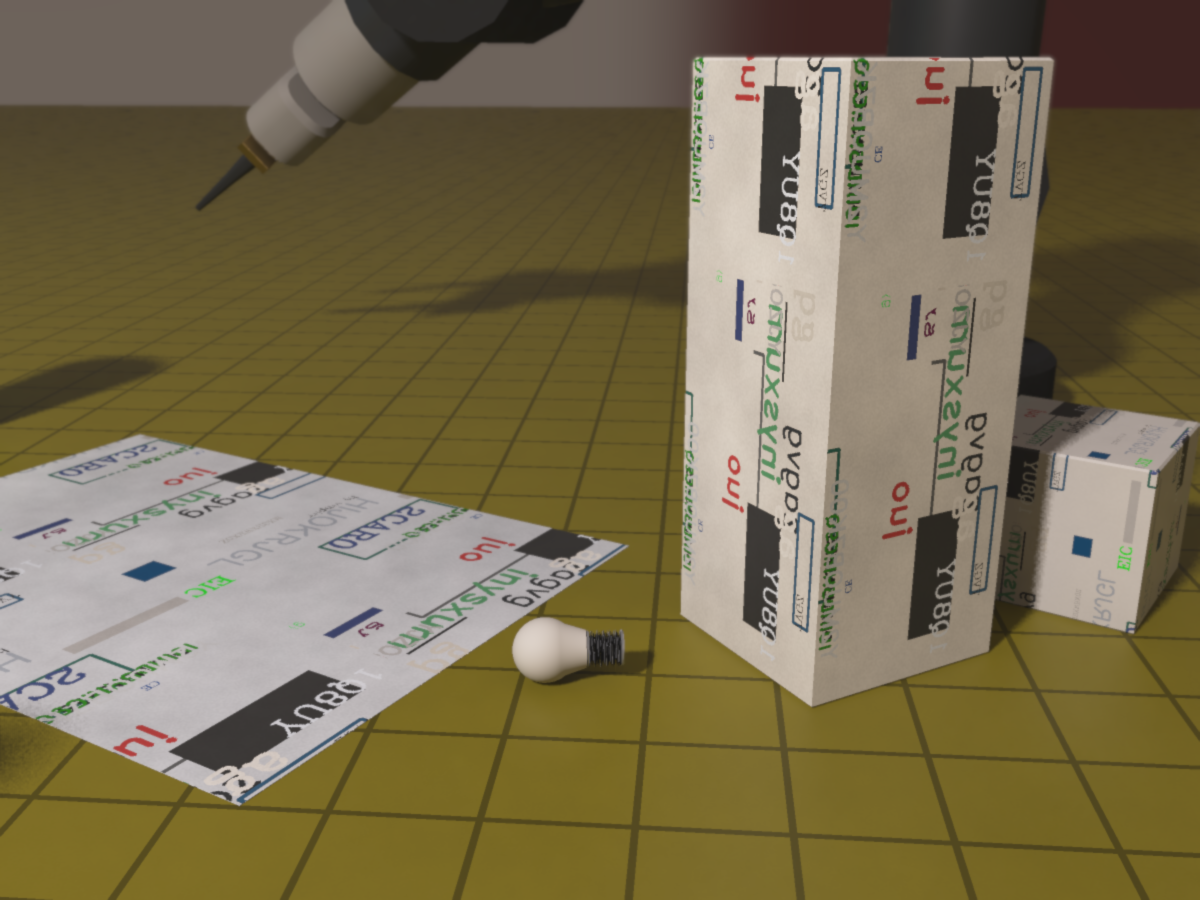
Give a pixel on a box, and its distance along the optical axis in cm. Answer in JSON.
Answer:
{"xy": [854, 356], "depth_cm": 34.1}

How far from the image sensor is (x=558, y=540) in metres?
0.500

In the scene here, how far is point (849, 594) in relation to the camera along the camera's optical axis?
0.366 metres

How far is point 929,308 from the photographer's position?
350mm

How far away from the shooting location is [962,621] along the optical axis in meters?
0.395

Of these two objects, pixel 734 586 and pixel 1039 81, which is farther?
pixel 734 586

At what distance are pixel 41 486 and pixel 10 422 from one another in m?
0.121

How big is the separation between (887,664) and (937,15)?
1.202 feet

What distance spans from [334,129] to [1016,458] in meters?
0.462

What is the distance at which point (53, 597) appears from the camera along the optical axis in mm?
447

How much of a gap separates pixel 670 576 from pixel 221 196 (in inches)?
56.68

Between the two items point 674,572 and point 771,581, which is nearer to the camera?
point 771,581

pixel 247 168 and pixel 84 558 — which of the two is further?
pixel 247 168

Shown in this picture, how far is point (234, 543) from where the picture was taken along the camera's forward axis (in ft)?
1.630

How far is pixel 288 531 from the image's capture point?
1.671 ft

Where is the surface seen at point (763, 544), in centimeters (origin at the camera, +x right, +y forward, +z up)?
(5.1, 38.0, -3.0)

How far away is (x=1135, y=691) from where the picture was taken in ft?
1.252

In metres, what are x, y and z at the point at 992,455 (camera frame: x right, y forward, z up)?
(0.123, 0.380, -0.002)
